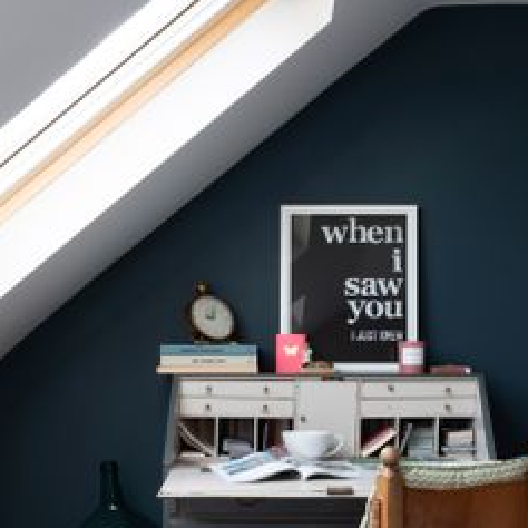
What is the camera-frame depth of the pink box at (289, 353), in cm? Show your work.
Edge pixels: (291, 333), (291, 374)
True size across the line of sight ≈ 12.3 cm
Size in the image = 374 − 333 = 41 px
Focal length ≈ 1160 px
Depth = focal length × true size ÷ size in the image = 1160 × 12.3 ÷ 41 = 348.0 cm
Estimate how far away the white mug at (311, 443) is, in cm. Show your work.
Edge pixels: (282, 444), (342, 444)
True size across the line of sight ≈ 16.7 cm
Size in the image = 342 − 282 = 60 px
Depth = focal length × true size ÷ size in the image = 1160 × 16.7 ÷ 60 = 322.9 cm
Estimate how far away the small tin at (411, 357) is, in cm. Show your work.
Edge pixels: (411, 339), (411, 375)
True size across the line of sight ≈ 10.6 cm
Size in the image = 375 − 339 = 36 px
Depth = focal length × true size ÷ size in the image = 1160 × 10.6 ÷ 36 = 341.6 cm
